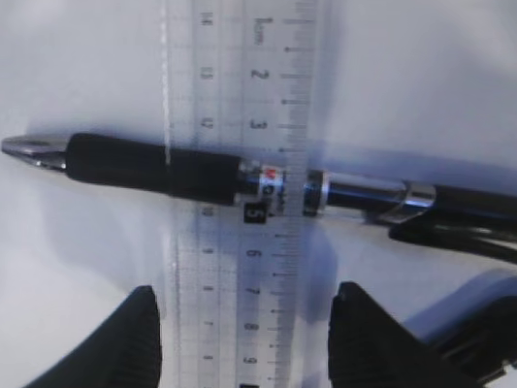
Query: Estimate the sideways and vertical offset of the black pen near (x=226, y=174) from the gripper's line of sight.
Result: 0.1 inches to the left and 1.3 inches up, roughly.
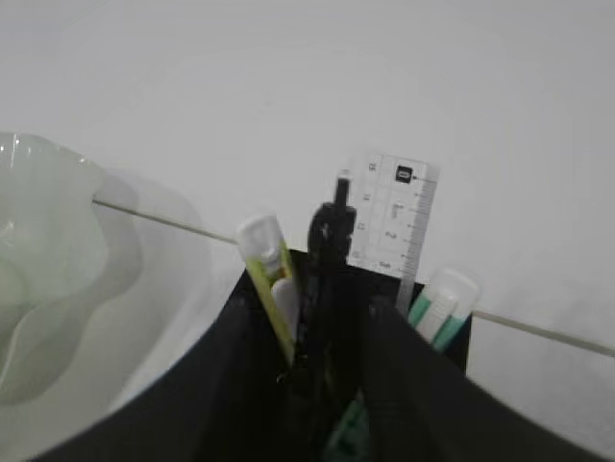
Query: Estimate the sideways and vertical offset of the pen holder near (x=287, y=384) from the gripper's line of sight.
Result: 0.2 inches to the left and 1.9 inches down, roughly.
